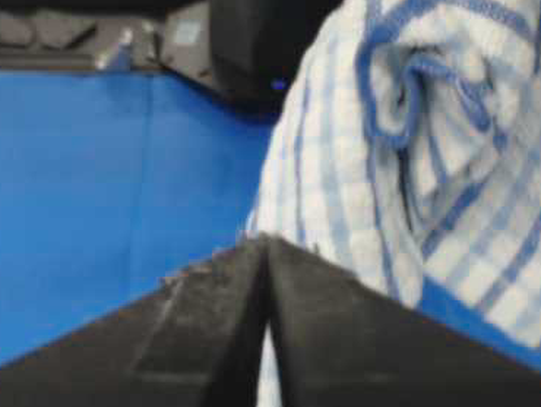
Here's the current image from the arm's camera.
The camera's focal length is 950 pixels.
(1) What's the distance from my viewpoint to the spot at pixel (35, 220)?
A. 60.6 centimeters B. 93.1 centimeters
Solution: A
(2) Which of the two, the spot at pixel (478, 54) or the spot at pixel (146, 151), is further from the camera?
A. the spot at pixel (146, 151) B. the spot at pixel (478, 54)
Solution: A
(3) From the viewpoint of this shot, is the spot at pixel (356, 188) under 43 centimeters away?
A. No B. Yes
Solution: B
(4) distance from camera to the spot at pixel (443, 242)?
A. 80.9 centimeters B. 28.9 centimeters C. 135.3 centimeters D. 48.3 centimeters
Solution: B
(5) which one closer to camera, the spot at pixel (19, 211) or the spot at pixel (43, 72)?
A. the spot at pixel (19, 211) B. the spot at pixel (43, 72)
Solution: A
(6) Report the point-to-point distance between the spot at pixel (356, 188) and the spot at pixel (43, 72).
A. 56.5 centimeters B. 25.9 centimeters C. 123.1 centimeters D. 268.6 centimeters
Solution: A
